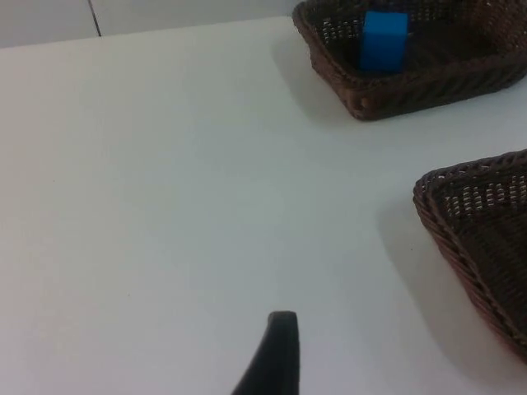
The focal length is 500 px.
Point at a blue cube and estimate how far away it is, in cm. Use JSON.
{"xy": [384, 32], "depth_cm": 59.1}
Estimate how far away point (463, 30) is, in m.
0.690
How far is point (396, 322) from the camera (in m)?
0.429
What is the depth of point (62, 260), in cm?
47.6
